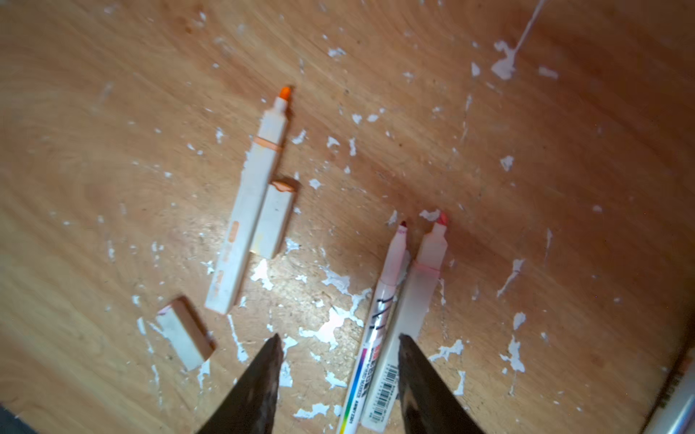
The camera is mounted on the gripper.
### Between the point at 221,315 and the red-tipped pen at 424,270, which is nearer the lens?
red-tipped pen at 424,270

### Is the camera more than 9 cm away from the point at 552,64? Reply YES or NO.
YES

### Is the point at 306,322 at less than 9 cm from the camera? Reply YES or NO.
NO

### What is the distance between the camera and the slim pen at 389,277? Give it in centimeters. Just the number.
12.9

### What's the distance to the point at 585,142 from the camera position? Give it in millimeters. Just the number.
121

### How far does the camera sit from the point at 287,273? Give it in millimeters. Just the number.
141

